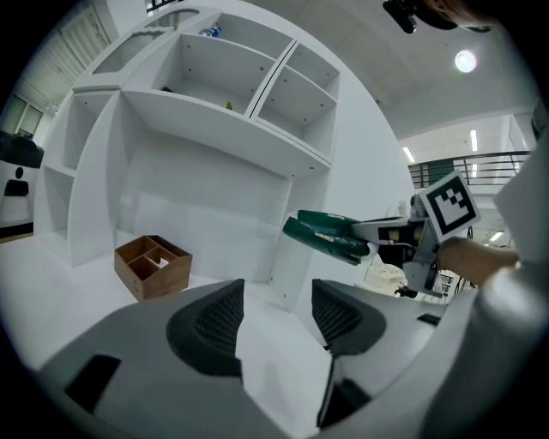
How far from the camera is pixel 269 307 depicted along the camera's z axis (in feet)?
1.26

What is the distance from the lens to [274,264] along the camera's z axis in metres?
0.56

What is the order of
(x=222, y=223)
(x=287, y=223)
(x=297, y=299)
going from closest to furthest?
(x=287, y=223), (x=297, y=299), (x=222, y=223)

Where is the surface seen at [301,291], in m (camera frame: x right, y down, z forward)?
(0.081, 0.232, 0.373)

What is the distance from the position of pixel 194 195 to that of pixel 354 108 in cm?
128.2

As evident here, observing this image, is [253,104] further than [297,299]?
No

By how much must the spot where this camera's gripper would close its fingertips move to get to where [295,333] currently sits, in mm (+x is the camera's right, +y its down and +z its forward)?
(46, 260, 171)

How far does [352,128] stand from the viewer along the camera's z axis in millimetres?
741

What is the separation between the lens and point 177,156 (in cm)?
42.3

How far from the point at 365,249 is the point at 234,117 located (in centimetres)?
39.6

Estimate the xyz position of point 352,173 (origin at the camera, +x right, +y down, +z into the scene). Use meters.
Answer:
(0.492, -0.291, 0.740)

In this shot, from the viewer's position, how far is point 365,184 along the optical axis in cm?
80.2

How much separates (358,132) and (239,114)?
958mm

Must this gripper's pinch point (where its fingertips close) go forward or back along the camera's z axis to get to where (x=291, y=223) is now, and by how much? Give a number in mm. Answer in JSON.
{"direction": "forward", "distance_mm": 136}

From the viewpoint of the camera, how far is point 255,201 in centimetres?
56.4

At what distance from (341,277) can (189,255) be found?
884mm

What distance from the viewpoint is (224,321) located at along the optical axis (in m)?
0.07

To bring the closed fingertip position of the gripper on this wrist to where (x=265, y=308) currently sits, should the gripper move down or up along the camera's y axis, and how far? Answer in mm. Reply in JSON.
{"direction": "down", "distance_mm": 241}

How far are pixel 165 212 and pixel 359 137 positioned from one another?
1.26 meters

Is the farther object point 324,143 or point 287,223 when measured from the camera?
point 324,143

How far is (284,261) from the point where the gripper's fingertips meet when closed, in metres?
0.41

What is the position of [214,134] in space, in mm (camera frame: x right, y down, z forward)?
(-203, -279, 358)

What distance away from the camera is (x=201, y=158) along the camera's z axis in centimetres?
46.1

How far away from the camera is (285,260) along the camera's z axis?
500 mm

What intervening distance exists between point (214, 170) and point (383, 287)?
4.557 feet

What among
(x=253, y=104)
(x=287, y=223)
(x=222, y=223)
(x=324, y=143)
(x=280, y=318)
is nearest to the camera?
(x=287, y=223)
